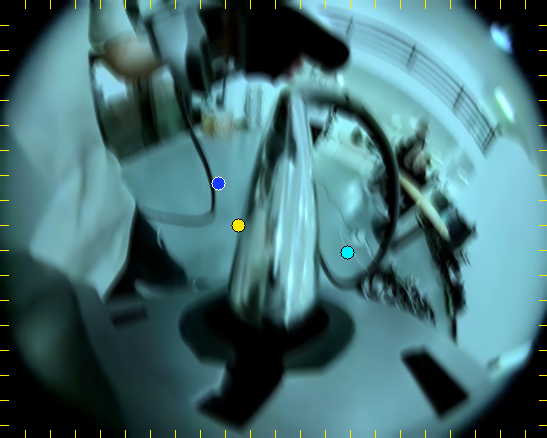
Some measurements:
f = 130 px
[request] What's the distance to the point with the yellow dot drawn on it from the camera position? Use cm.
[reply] Around 117 cm
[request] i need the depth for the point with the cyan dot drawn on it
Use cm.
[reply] Around 122 cm
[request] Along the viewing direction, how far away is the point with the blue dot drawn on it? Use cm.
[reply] Around 148 cm
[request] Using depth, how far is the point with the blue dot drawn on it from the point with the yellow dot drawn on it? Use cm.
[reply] Around 65 cm
